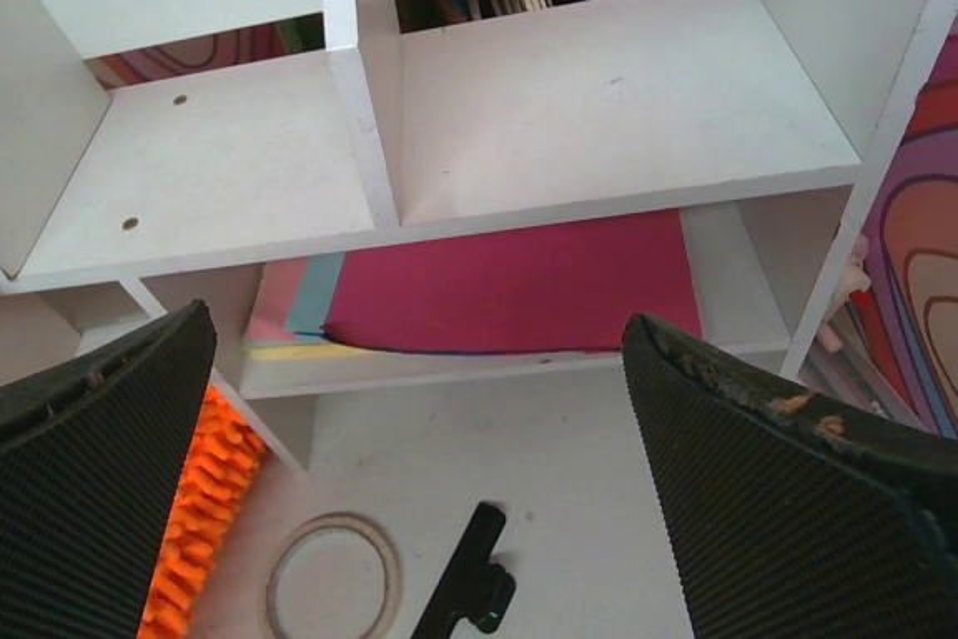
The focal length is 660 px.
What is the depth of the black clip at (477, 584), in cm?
39.4
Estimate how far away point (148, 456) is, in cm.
11.7
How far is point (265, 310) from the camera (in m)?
0.409
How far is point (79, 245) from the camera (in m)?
0.314
